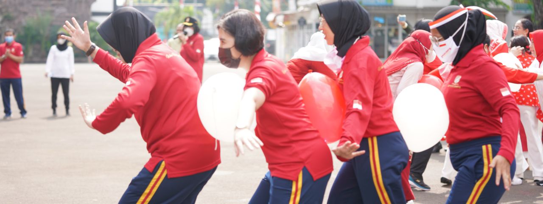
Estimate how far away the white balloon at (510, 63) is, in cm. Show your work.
Edge pixels: (498, 53), (518, 91)
True size ≈ 37.0 cm
Size in the image = √((518 − 498)² + (91 − 53)²) = 43 px
Focal length ≈ 680 px
Depth = focal length × true size / size in the image = 680 × 37.0 / 43 = 585.1 cm
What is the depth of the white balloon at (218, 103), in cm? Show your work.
Edge pixels: (229, 72), (216, 139)
True size ≈ 37.2 cm
Size in the image = √((229 − 216)² + (139 − 72)²) = 68 px
Depth = focal length × true size / size in the image = 680 × 37.2 / 68 = 372.0 cm
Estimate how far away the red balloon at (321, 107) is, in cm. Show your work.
Edge pixels: (311, 72), (334, 142)
True size ≈ 41.1 cm
Size in the image = √((334 − 311)² + (142 − 72)²) = 74 px
Depth = focal length × true size / size in the image = 680 × 41.1 / 74 = 377.7 cm
